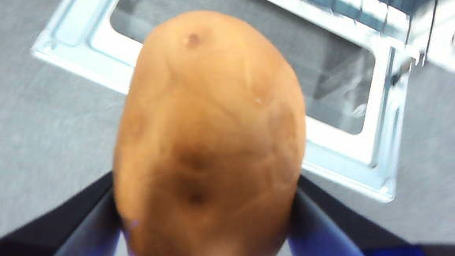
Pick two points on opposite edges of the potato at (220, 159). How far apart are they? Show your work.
Actual span ≈ 5.1 cm
Endpoints: (117, 137), (298, 176)
Span in the image = √((298 − 117)² + (176 − 137)²) = 185 px
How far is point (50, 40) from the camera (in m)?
0.246
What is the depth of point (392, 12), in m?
0.323
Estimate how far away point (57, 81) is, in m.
0.285
